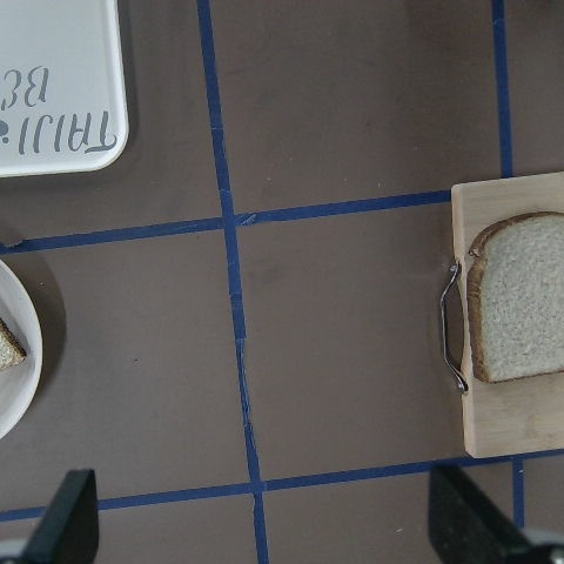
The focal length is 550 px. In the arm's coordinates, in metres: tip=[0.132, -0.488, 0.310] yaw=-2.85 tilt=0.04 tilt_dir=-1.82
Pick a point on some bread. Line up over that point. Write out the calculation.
Bread: pixel (530, 273)
Spot straight below the gripper: (225, 323)
Offset right in the image ≈ 0.247 m
Offset up in the image ≈ 0.039 m
Image right, in the arm's axes = (cos(yaw), sin(yaw)) = (cos(-2.85), sin(-2.85)) = (-0.958, -0.287)
Image up, in the arm's axes = (-sin(yaw), cos(yaw)) = (0.287, -0.958)
Move = offset right × image right + offset up × image up = 0.247 × (-0.958, -0.287) + 0.039 × (0.287, -0.958) = (-0.225, -0.108) m
Target = tip + move = (0.132, -0.488) + (-0.225, -0.108) = (-0.093, -0.596) m
Distance to move = √((-0.225)² + (-0.108)²) = 0.250 m
Already lined up (within 0.02 m)? 0.250 ≥ 0.02, so no
